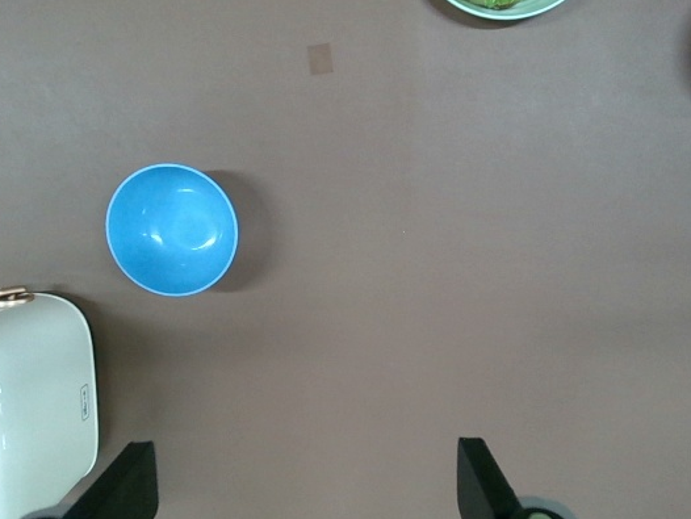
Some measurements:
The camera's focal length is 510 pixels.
The real-world distance between pixel <631, 55> and pixel <678, 425> is approximately 416 mm.
Seen from the camera, pixel <535, 358> lies at a depth of 577 mm.
The z-distance from the camera to pixel <515, 179> is 542 mm.
Looking through the camera, pixel <281, 400> is about 597 mm away.
As the crow flies, pixel <685, 5> to pixel <535, 358> is 393 mm.
Pixel <678, 425> is at a depth of 587 mm.
Between pixel <281, 400> and pixel <57, 279>, the distance is 294 mm.
The camera is separated from pixel <685, 5> by 506 mm.
